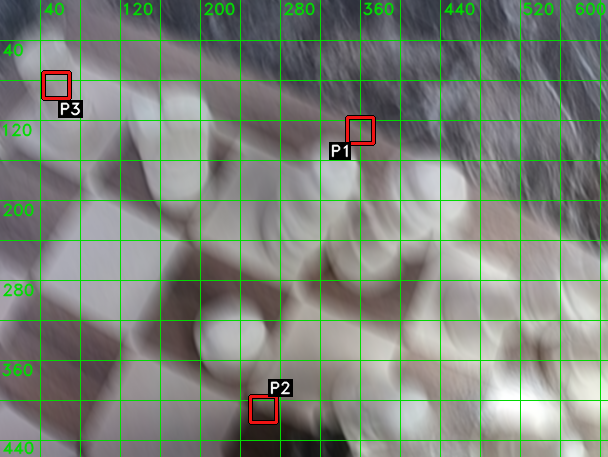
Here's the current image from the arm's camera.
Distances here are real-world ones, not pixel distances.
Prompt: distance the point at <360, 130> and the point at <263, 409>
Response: 8.2 cm

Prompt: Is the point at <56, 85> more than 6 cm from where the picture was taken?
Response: Yes

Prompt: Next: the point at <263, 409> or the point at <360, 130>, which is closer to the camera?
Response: The point at <263, 409>

